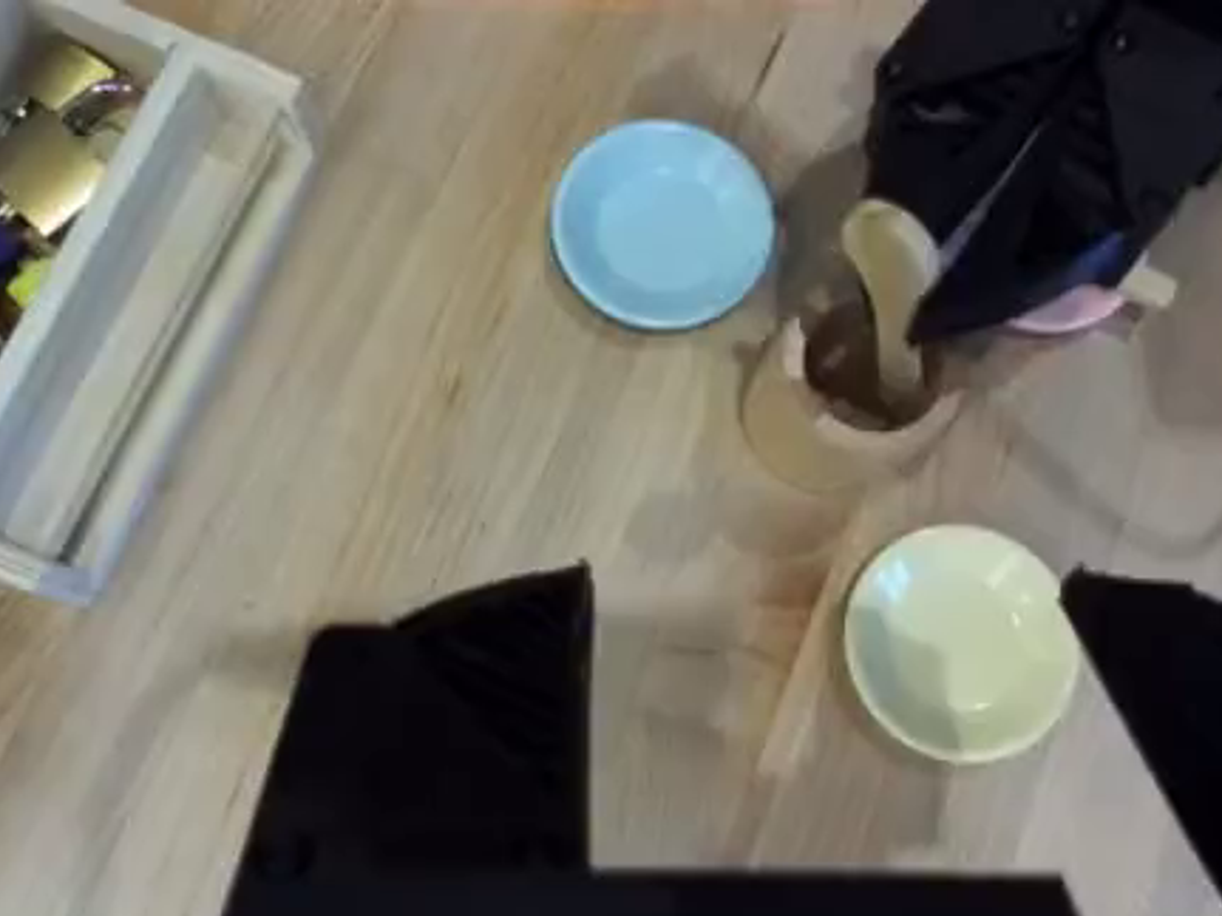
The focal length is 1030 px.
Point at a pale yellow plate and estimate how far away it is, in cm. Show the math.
Position in the image: (962, 648)
Edges: (921, 530), (997, 758)
Apparent size = √((997 − 921)² + (758 − 530)²) = 240 px
Actual size ≈ 7.9 cm
Depth = focal length × actual size / apparent size = 1030 × 7.9 / 240 = 33.9 cm
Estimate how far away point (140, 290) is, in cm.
35.5
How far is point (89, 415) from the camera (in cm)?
34.5
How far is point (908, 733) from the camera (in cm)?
34.0
